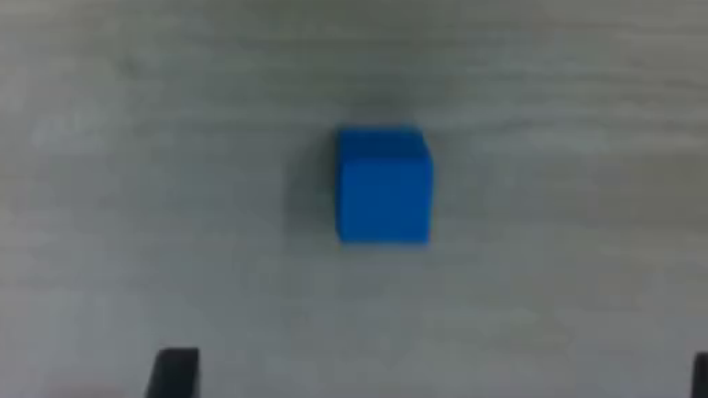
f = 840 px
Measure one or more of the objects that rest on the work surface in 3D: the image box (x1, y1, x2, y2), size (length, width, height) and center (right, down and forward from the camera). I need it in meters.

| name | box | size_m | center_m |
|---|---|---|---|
| blue cube | [336, 126, 432, 244] | [0.026, 0.025, 0.031] | [0.007, -0.006, 0.251] |

